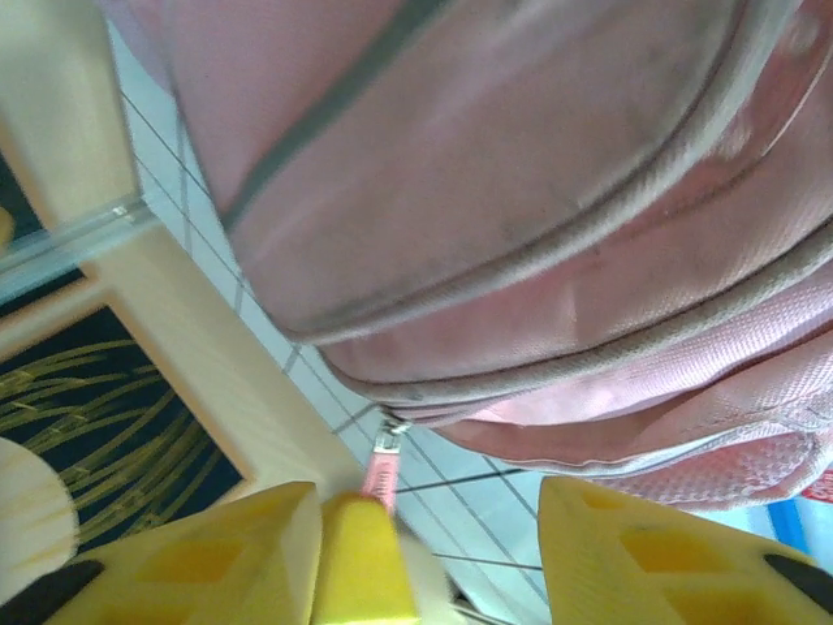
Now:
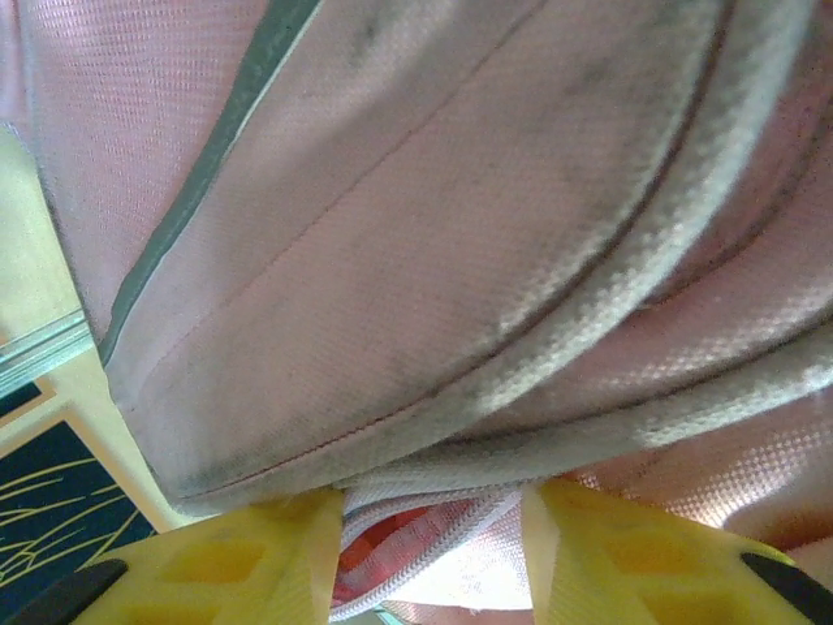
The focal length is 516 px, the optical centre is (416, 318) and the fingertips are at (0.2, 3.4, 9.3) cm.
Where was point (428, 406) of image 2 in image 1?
[526, 254]
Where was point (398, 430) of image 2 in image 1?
[506, 269]
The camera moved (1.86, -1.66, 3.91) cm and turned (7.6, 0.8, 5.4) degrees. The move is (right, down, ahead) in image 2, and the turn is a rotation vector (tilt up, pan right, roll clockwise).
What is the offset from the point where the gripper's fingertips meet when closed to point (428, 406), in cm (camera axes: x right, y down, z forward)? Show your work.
Match in image 1: (526, 254)
Lens distortion: small
Corrected for the turn = (526, 254) rotated by (-7.6, -0.8, -5.4) degrees = (514, 313)
Shift in y = 313 - 406 = -93 px
Pixels from centre = 313 - 318 = -5 px
Depth = (focal length · move down - pixels from centre · move ahead) / shift = (516 · (-1.66) - (-5) · 3.91) / (-93) = (-856.56 - (-19.55)) / (-93) = -837.01 / (-93) = 9.0 cm
Right of the camera = (x - centre x) · depth / focal length = (428 - 416) · 9.0 / 516 = 0.2 cm
Down from the camera = (y - centre y) · depth / focal length = (406 - 318) · 9.0 / 516 = 1.5 cm
From the fingertips = (right, down, depth) - fingertips = (0.2, 1.5, 9.0) - (0.2, 3.4, 9.3) = (0.0, -1.9, -0.3) cm
Between the fingers? no
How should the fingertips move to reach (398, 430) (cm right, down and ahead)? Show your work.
Match in image 1: (506, 269)
Lens distortion: small
Corrected for the turn = (506, 269) rotated by (-7.6, -0.8, -5.4) degrees = (496, 330)
Shift in y = 330 - 430 = -100 px
Pixels from centre = 330 - 318 = 12 px
Depth = (focal length · move down - pixels from centre · move ahead) / shift = (516 · (-1.66) - 12 · 3.91) / (-100) = (-856.56 - 46.92) / (-100) = -903.48 / (-100) = 9.0 cm
Right of the camera = (x - centre x) · depth / focal length = (398 - 416) · 9.0 / 516 = -0.3 cm
Down from the camera = (y - centre y) · depth / focal length = (430 - 318) · 9.0 / 516 = 2.0 cm
From the fingertips = (right, down, depth) - fingertips = (-0.3, 2.0, 9.0) - (0.2, 3.4, 9.3) = (-0.5, -1.4, -0.3) cm
Between the fingers? maybe
